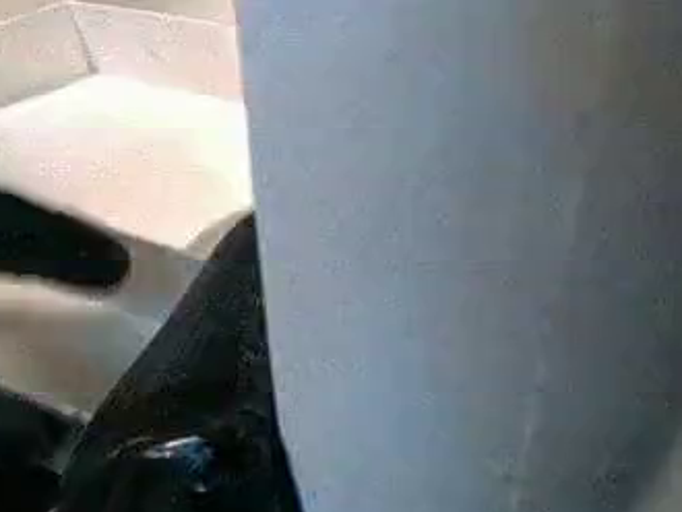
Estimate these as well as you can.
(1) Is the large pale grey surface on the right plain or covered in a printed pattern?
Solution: The large grey surface is plain.
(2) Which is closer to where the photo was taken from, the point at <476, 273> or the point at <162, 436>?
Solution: the point at <476, 273>
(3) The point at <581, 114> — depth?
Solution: 1.7 inches
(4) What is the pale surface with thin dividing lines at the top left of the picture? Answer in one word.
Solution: Floor
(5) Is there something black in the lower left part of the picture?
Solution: Yes, there is something black in the lower left.
